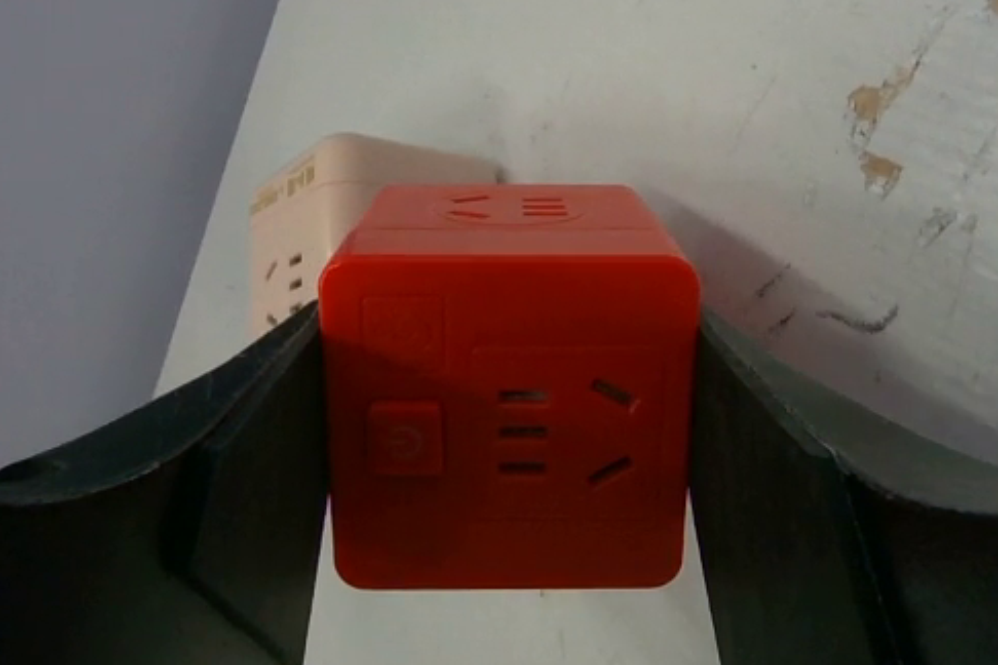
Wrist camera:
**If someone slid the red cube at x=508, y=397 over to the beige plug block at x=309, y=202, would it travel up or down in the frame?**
up

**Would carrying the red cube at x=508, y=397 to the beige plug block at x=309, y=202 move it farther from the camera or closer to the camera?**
farther

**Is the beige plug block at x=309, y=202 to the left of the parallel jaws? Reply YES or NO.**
YES.

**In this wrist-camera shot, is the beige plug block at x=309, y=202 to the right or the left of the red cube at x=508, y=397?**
left

